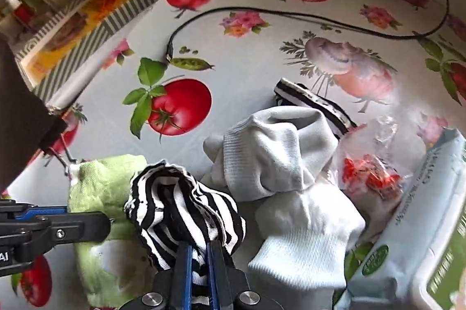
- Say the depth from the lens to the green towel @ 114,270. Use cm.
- 15.6 centimeters
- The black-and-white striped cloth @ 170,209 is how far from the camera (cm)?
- 13.3 centimeters
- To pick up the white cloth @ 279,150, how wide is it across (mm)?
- 52 millimeters
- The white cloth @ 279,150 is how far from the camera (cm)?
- 14.7 centimeters
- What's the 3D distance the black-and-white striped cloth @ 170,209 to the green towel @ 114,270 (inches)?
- 2.5 inches
